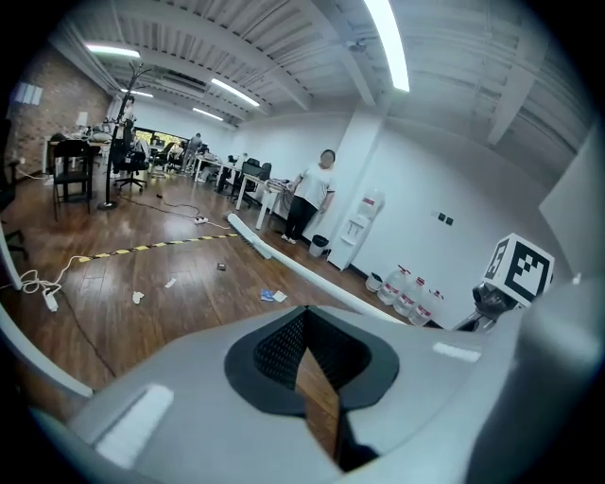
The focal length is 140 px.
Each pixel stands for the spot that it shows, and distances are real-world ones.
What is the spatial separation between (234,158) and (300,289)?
14.141ft

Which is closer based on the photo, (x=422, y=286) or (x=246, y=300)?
(x=246, y=300)

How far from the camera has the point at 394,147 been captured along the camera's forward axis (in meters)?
1.795

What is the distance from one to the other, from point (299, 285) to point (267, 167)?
91.07 inches

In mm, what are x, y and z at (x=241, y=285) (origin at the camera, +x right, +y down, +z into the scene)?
(-502, 380, 1085)

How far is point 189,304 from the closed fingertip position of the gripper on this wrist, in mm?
1009

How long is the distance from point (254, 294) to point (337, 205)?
5.814 feet

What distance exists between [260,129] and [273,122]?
622 mm

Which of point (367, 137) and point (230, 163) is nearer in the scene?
point (367, 137)

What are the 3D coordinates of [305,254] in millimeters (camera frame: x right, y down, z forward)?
(42, 246, 2160)

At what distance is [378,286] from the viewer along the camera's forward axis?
1839 millimetres

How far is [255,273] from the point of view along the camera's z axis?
4.232 ft

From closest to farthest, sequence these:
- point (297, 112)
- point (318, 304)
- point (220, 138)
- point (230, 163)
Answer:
point (318, 304) < point (297, 112) < point (230, 163) < point (220, 138)

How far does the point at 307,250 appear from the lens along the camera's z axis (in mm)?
2362

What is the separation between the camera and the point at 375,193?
73.23 inches

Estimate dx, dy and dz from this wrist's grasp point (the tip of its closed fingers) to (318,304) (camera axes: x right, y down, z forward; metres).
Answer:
(0.130, 0.555, 1.127)

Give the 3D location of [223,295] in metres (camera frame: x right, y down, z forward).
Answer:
(-0.572, 0.410, 0.915)

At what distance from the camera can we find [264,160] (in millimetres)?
3580

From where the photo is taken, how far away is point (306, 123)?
107.89 inches

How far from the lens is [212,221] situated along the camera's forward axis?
1.832 metres

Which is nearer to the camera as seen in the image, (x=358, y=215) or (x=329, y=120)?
(x=358, y=215)

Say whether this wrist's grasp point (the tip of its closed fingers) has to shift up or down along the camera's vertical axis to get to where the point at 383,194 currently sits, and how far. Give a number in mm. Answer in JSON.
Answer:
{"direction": "up", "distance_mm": 686}

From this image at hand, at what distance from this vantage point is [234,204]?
3028 millimetres

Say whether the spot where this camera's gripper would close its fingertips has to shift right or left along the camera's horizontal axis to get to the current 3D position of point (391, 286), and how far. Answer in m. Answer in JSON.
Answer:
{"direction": "right", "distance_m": 1.184}

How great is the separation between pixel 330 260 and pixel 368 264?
1.943 feet

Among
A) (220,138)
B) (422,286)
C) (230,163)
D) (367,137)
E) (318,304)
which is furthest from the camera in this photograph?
(220,138)

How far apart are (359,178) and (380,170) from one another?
354 mm
